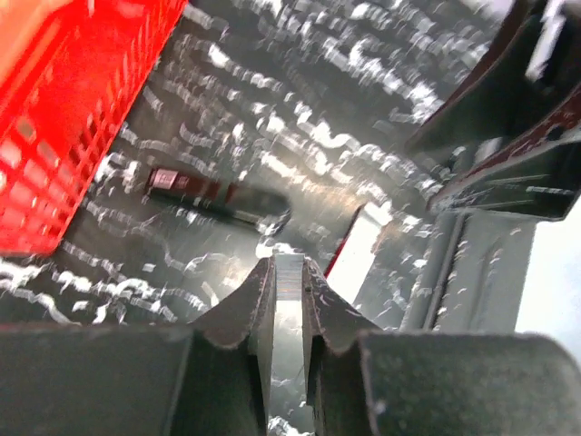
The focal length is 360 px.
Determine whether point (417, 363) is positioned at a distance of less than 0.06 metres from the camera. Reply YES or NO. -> YES
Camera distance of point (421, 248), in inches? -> roughly 18.1 inches
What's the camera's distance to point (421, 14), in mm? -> roughly 556 millimetres
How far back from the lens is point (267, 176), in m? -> roughly 0.414 metres
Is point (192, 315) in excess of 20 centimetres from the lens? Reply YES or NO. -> YES
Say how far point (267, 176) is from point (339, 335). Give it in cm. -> roughly 35.1 centimetres
